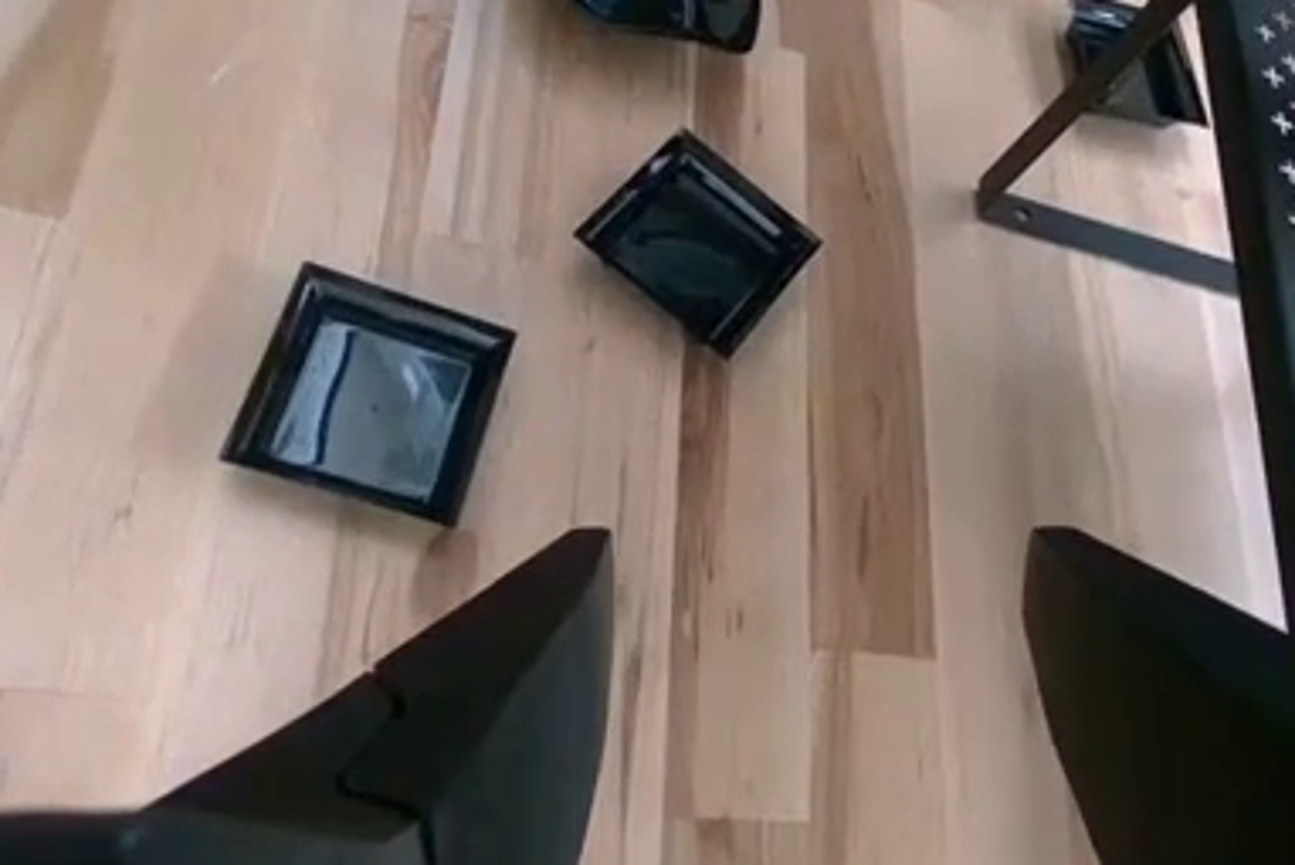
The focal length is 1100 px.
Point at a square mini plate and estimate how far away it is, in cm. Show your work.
Pixel: (367, 398)
Opposite edges: (263, 360), (482, 433)
Apparent span = √((482 - 263)² + (433 - 360)²) = 231 px
Real span ≈ 6.1 cm
Distance = focal length · real span / apparent span = 1100 · 6.1 / 231 = 29.0 cm
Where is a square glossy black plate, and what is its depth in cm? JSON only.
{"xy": [1154, 96], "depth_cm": 47.8}
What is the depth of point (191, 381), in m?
0.298
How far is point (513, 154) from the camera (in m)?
0.364
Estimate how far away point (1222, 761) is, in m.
0.072
